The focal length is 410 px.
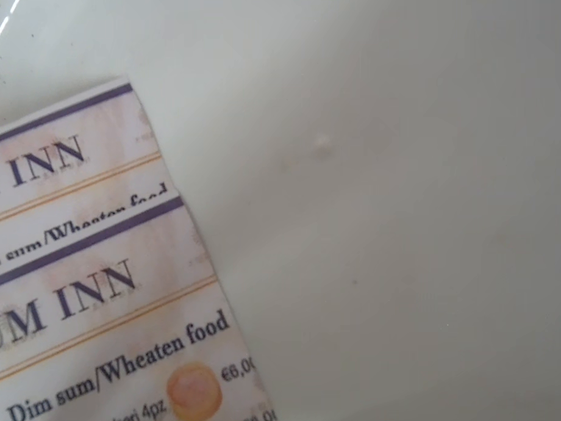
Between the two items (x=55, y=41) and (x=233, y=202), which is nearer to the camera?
(x=233, y=202)

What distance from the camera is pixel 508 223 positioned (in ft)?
0.286

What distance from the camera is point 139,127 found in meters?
0.109

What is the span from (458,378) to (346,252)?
0.101 ft

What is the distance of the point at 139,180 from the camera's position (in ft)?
0.343

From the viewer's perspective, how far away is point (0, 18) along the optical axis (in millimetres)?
128

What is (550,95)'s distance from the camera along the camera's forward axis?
0.085 metres

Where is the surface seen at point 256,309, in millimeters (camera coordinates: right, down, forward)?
(-6, 23, 104)

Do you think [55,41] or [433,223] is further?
[55,41]

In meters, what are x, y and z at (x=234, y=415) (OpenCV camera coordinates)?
(-0.011, 0.046, 0.095)

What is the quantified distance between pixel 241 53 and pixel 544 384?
0.087m

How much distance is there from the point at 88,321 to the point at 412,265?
0.073 meters

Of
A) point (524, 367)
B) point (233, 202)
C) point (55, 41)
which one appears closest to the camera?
point (524, 367)

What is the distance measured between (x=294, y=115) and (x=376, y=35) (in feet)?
0.068

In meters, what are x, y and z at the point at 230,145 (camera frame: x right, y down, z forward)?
(-0.013, -0.015, 0.107)

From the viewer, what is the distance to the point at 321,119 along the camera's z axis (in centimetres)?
9.9

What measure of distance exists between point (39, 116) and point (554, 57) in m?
0.107

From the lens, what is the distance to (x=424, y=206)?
92mm

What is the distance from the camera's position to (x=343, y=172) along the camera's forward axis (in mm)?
98

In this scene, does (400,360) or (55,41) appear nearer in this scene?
(400,360)

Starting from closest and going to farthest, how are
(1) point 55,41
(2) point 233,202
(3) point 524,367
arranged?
(3) point 524,367 < (2) point 233,202 < (1) point 55,41

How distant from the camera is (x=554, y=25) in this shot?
8.5 centimetres
